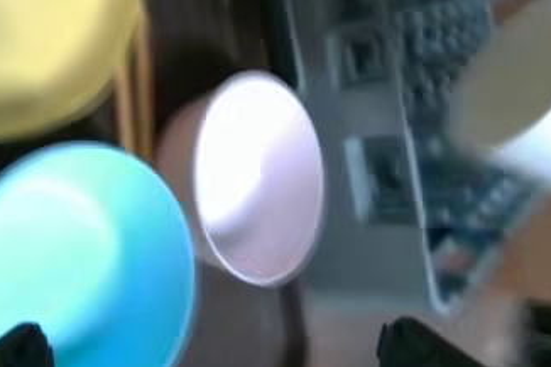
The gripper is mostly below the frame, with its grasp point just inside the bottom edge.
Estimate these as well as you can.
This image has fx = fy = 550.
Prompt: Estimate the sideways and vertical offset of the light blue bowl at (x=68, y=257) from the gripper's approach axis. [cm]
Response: Go 7.0 cm left and 9.2 cm down.

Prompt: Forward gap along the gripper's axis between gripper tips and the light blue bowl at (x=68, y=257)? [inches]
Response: That'd be 5.9 in.

